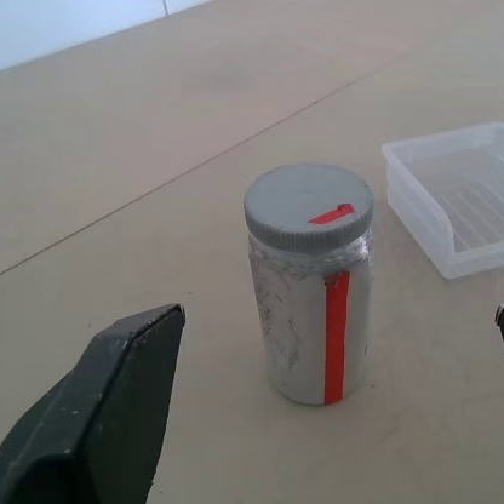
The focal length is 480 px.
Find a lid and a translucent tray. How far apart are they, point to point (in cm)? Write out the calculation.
Lid: at (311, 208), depth ≈ 17.4 cm
Translucent tray: at (484, 199), depth ≈ 34.0 cm
Difference in the image plane ≈ 13.3 cm
Depth difference = 34.0 − 17.4 = 16.6 cm
Straight-line distance = √(difference in the image plane² + depth difference²) = √(13.3² + 16.6²) = 21.3 cm
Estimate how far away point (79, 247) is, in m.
0.333
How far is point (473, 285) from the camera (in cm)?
28.1
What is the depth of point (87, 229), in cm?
34.7
